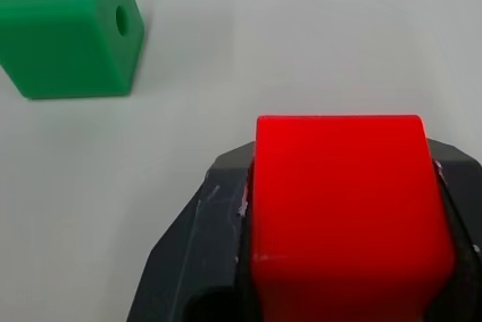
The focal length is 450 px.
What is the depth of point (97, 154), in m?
0.112
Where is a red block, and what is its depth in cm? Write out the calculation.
Position in the image: (347, 213)
Edge pixels: (251, 221), (446, 221)
Size in the image = 446 − 251 = 195 px
True size ≈ 2.8 cm
Distance = focal length × true size ÷ size in the image = 450 × 2.8 ÷ 195 = 6.5 cm
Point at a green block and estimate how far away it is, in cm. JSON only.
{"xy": [59, 23], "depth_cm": 10.6}
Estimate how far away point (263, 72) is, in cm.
13.0
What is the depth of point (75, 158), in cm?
11.1
